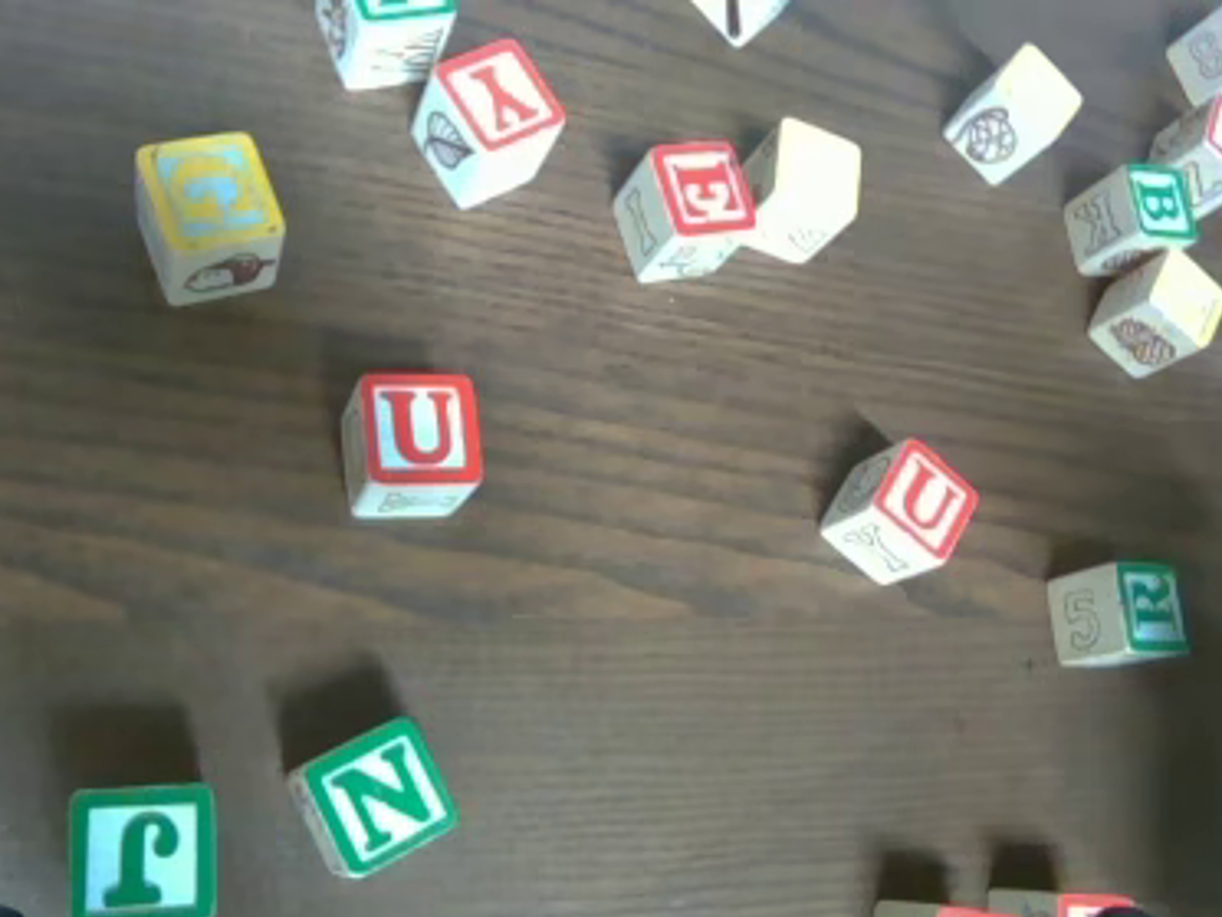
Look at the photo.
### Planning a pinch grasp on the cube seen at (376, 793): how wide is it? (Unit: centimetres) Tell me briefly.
The width across the cube seen at (376, 793) works out to 3.2 cm.

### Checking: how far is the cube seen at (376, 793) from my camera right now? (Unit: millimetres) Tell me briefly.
The camera sees the cube seen at (376, 793) at a depth of 252 mm.

